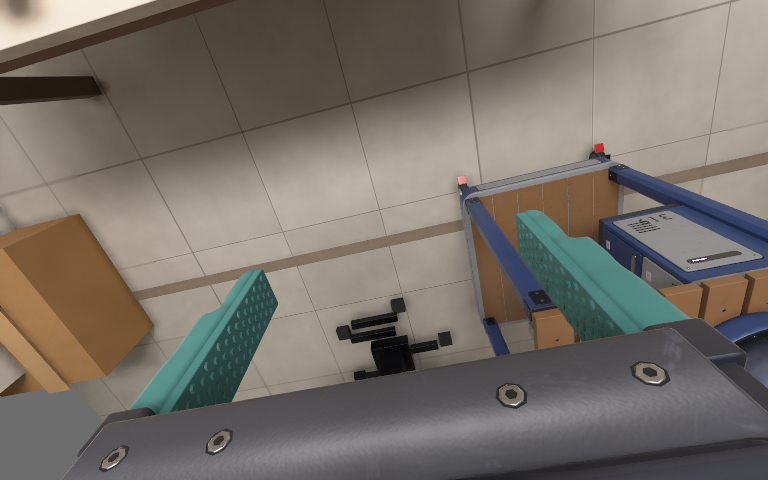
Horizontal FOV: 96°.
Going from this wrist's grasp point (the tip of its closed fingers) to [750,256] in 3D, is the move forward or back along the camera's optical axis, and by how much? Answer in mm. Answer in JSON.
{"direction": "forward", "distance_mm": 507}

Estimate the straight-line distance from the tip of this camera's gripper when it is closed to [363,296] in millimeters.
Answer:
1472

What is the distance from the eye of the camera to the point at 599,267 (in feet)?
0.319

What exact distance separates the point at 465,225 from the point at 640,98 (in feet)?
2.487

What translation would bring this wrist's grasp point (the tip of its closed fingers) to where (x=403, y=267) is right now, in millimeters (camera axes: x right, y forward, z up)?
(84, 1378, -113)

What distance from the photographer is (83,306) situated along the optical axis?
1.362 metres

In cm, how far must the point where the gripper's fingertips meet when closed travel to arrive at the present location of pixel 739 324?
75.3

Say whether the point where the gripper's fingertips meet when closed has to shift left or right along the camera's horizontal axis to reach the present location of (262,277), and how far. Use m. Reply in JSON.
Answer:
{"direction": "left", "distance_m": 0.055}

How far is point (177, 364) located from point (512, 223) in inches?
50.28

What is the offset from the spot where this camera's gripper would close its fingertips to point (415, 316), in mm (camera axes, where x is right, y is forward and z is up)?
(148, 1495, -356)

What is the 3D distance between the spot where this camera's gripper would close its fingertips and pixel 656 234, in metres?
0.895

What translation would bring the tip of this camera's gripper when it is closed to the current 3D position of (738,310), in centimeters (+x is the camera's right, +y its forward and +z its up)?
(60.9, 44.2, -11.2)

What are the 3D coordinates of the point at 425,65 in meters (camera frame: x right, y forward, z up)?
(0.142, 1.184, 0.599)

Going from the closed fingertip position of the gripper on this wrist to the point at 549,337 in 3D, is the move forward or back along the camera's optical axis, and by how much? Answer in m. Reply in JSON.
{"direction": "forward", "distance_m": 0.471}

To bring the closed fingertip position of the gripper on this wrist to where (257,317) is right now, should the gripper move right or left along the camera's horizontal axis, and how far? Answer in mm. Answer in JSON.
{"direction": "left", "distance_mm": 53}

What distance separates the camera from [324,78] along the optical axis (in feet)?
3.948

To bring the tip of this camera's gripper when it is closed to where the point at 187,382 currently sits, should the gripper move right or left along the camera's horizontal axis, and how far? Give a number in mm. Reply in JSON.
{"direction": "left", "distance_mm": 57}

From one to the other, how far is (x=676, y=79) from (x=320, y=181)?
4.323ft

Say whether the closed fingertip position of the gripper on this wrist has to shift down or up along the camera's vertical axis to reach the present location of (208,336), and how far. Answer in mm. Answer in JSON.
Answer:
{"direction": "down", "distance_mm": 22}

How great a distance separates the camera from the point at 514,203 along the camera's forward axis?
1.228 meters
